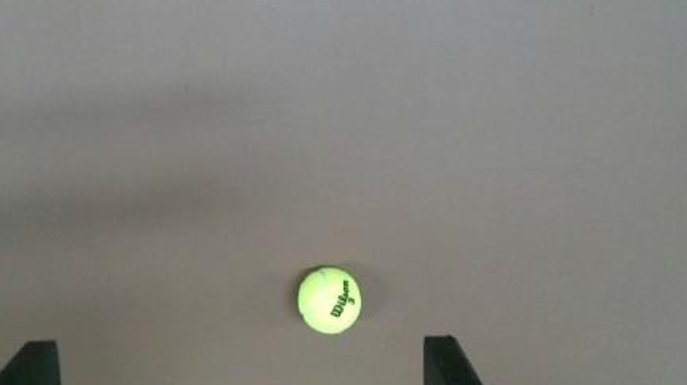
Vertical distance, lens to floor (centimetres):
64.0
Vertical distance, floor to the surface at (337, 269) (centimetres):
2.0
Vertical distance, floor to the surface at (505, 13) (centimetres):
0.0
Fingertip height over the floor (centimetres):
49.4
